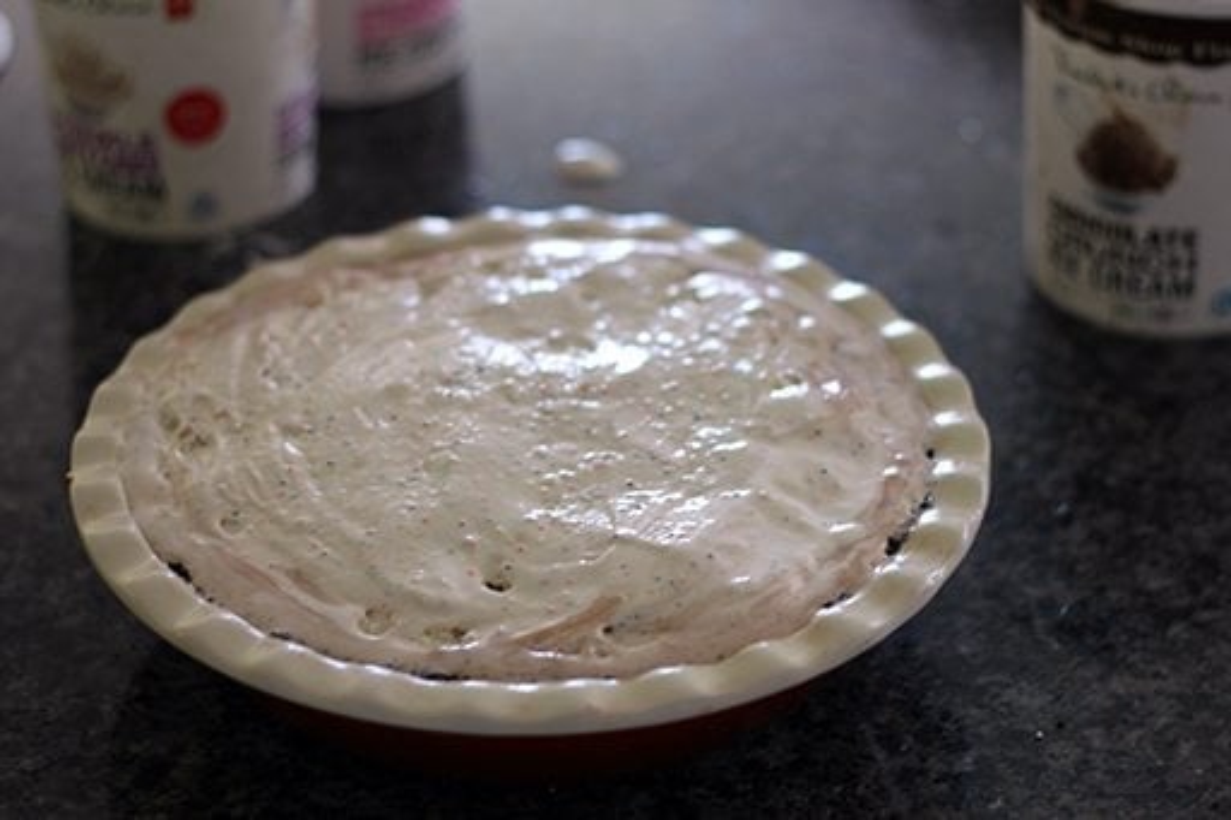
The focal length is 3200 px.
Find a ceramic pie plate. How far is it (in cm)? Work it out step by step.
Pixel: (583, 698)
Edge pixels: (106, 583), (979, 510)
Size in the image = √((979 - 106)² + (583 - 510)²) = 876 px
True size ≈ 25.5 cm
Depth = focal length × true size / size in the image = 3200 × 25.5 / 876 = 93.2 cm
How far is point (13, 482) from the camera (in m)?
1.124
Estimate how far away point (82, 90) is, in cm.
122.2
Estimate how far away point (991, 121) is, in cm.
135.1
